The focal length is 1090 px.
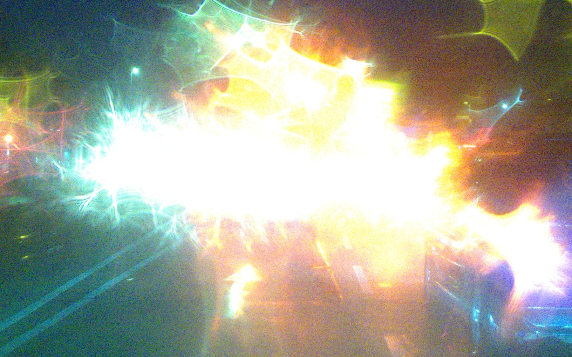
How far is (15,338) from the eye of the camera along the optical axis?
8989 mm

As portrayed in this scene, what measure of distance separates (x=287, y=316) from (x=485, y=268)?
3.85 m

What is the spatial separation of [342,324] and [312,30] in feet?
210

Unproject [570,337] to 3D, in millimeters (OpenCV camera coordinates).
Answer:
(1753, 976, 6715)

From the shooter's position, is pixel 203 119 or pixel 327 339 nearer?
pixel 327 339

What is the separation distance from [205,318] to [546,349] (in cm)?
442

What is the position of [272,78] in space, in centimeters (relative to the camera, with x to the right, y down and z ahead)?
(-57, -430, 4710)

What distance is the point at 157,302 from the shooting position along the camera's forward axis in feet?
38.1

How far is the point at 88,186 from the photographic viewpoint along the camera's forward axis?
42482 millimetres

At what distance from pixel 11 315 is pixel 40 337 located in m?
1.17

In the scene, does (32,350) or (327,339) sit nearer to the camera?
(32,350)

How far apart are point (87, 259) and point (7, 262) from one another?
133 centimetres

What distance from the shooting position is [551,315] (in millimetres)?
6727

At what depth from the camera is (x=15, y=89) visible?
35821mm

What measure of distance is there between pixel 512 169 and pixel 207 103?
134ft

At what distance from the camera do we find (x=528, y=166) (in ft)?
22.4

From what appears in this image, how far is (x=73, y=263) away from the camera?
1516 cm

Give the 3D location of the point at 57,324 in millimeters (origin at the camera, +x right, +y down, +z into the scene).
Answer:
(-2073, 1317, 9847)

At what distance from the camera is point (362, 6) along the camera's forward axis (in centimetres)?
7261

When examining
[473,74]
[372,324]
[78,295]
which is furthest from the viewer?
[473,74]

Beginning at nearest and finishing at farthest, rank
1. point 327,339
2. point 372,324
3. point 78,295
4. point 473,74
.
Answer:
point 327,339, point 372,324, point 78,295, point 473,74

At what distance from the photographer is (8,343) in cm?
912
